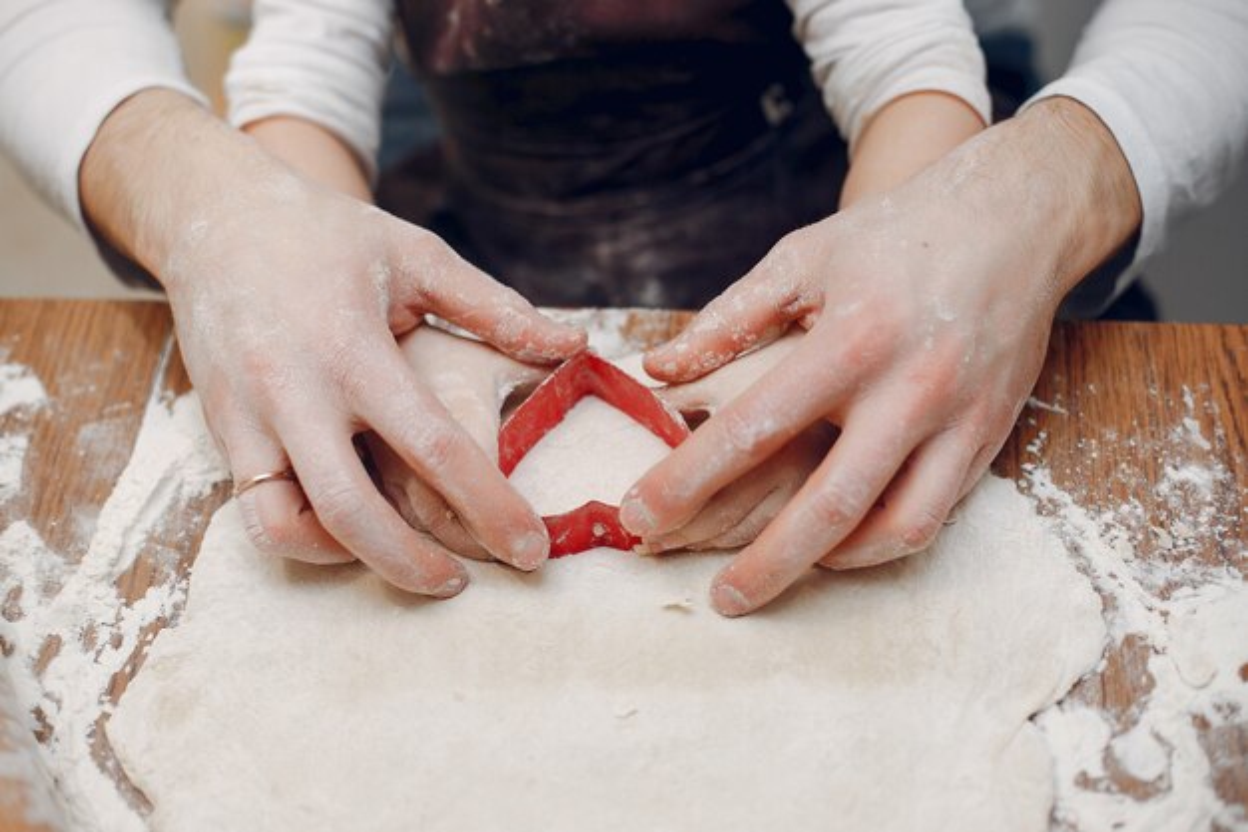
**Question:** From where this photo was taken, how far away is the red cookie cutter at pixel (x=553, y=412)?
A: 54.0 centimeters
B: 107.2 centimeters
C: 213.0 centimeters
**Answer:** A

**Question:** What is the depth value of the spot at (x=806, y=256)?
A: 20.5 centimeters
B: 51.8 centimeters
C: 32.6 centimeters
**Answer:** B

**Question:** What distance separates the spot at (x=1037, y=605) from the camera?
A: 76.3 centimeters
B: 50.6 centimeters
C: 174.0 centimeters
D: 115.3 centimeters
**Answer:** B

